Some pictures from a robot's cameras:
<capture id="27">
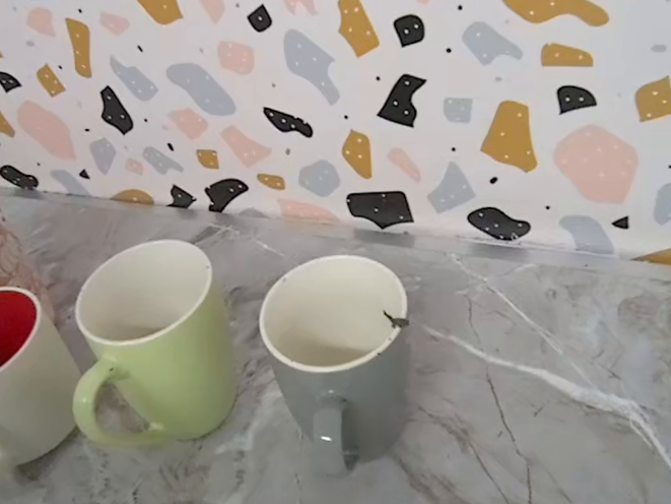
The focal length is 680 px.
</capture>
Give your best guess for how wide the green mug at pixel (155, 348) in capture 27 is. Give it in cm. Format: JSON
{"value_cm": 8.6}
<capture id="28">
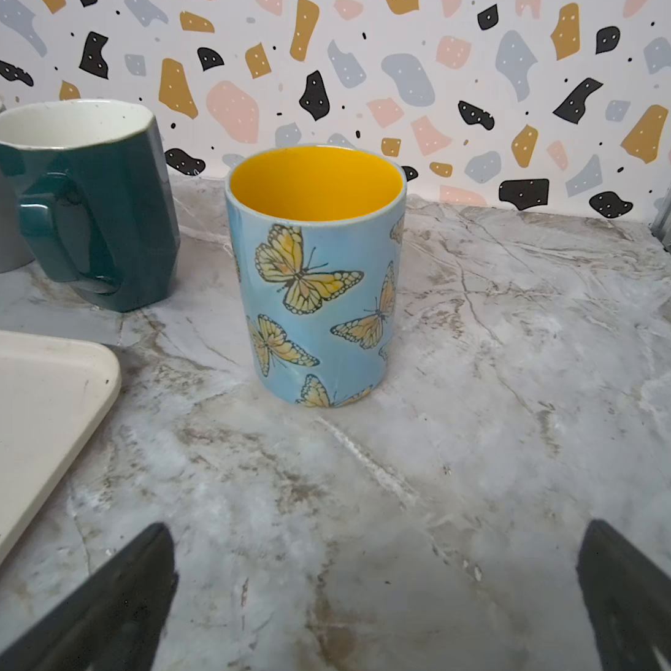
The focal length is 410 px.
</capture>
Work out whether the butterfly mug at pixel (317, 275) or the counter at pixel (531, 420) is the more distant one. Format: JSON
{"value": "counter"}
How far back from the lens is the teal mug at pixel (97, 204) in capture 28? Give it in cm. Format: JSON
{"value_cm": 23.2}
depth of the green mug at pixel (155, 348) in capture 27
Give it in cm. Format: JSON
{"value_cm": 38.1}
